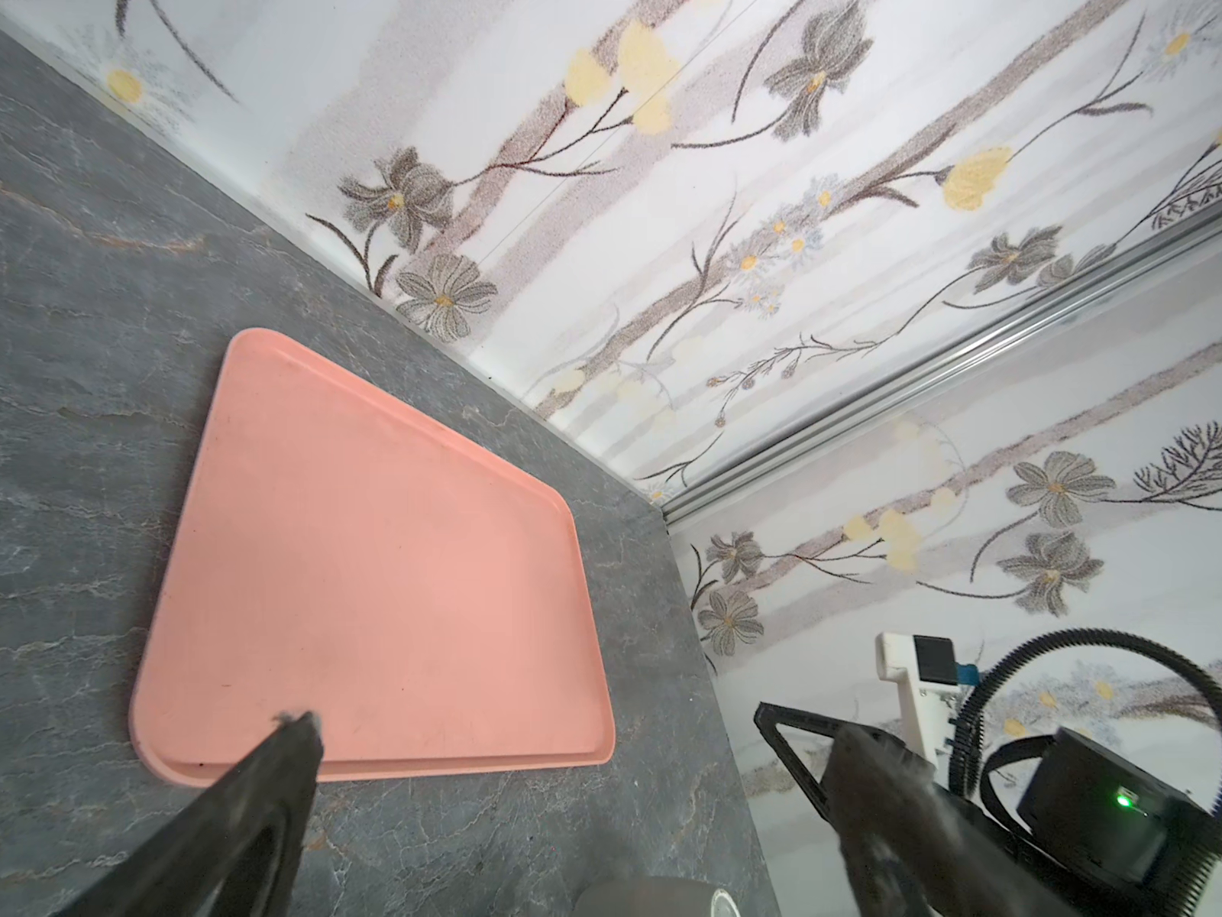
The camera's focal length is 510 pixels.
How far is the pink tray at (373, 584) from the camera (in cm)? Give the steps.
Actual span ~ 26.8 cm
Edge pixels: (357, 378), (374, 777)
Span in the image = sqrt((374 - 357)**2 + (777 - 378)**2) = 399 px
Distance from the camera = focal length * actual span / span in the image = 510 * 26.8 / 399 = 34.3 cm
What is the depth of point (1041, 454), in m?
0.700
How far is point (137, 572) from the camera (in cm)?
24.6
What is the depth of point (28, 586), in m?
0.214
